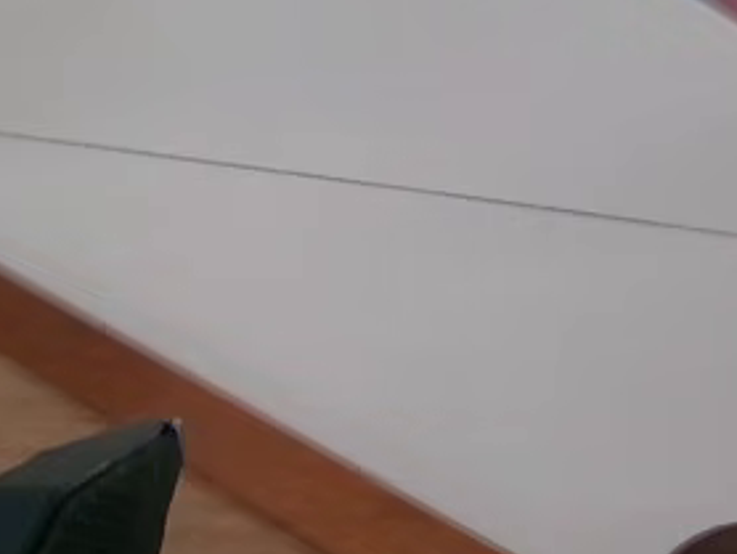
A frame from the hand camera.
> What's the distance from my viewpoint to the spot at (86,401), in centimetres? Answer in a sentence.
The spot at (86,401) appears at a camera distance of 21.6 cm.
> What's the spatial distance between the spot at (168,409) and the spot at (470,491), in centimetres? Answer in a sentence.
In the real scene, the spot at (168,409) and the spot at (470,491) are separated by 6.3 cm, point to point.
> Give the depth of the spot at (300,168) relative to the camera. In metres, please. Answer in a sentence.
From the viewpoint of this photo, the spot at (300,168) is 0.290 m away.
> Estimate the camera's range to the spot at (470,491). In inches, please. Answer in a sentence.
Seen from the camera, the spot at (470,491) lies at a depth of 8.1 in.
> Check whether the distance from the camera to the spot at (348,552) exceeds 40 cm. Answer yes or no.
no
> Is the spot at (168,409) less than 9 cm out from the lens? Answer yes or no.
no
